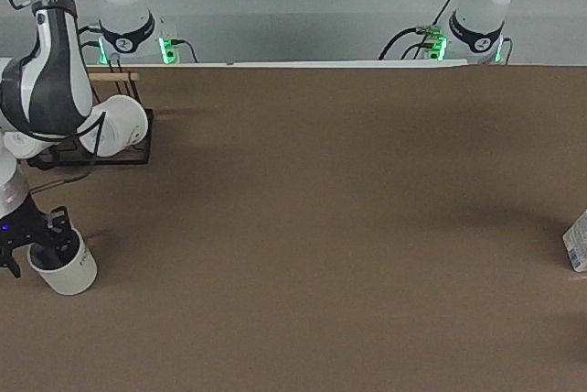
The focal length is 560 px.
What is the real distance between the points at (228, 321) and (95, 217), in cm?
32.1
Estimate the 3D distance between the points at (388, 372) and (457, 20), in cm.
84.1
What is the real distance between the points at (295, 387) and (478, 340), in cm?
30.0
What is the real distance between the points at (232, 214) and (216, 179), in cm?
8.8
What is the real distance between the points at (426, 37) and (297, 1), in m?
0.576
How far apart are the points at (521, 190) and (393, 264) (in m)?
0.297
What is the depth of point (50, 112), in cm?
68.5
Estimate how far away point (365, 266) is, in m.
0.966
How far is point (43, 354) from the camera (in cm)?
86.5
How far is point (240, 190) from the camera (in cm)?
105.1
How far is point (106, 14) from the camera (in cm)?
122.6
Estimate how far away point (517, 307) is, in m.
0.924
